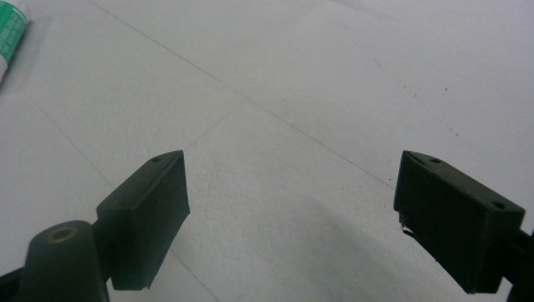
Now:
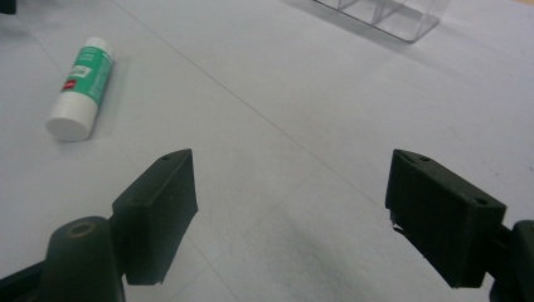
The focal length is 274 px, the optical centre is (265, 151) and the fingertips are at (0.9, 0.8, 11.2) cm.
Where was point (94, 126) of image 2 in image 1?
[3, 82]
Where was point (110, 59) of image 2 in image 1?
[23, 16]
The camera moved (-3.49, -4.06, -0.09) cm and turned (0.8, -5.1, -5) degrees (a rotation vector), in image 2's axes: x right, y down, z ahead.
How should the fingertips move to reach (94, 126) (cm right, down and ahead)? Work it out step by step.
Same point in image 1: (3, 82)
Lens distortion: small
Without the rotation = (3, 82) rotated by (-0.8, 5.1, 5) degrees = (53, 71)
Shift in y = 71 - 126 = -55 px
Pixels from centre = 71 - 151 = -80 px
Depth = (focal length * move down - pixels from centre * move ahead) / shift = (274 * (-4.06) - (-80) * (-0.09)) / (-55) = (-1112.44 - 7.2) / (-55) = -1119.64 / (-55) = 20.4 cm
Right of the camera = (x - centre x) * depth / focal length = (94 - 265) * 20.4 / 274 = -12.7 cm
Down from the camera = (y - centre y) * depth / focal length = (126 - 151) * 20.4 / 274 = -1.9 cm
Offset = (right, down, depth) - fingertips = (-12.7, -1.9, 20.4) - (0.9, 0.8, 11.2) = (-13.6, -2.7, 9.2) cm
Would the fingertips close on that exact spot? no
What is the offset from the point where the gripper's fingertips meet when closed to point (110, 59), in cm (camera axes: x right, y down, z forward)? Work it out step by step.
Same point in image 1: (23, 16)
Lens distortion: small
Without the rotation = (23, 16) rotated by (-0.8, 5.1, 5) degrees = (76, 12)
Shift in y = 12 - 59 = -47 px
Pixels from centre = 12 - 151 = -139 px
Depth = (focal length * move down - pixels from centre * move ahead) / shift = (274 * (-4.06) - (-139) * (-0.09)) / (-47) = (-1112.44 - 12.51) / (-47) = -1124.95 / (-47) = 23.9 cm
Right of the camera ~ -13.7 cm
Down from the camera ~ -8.1 cm
Offset = (right, down, depth) - fingertips = (-13.7, -8.1, 23.9) - (0.9, 0.8, 11.2) = (-14.6, -8.9, 12.7) cm
Would the fingertips close on that exact spot? no
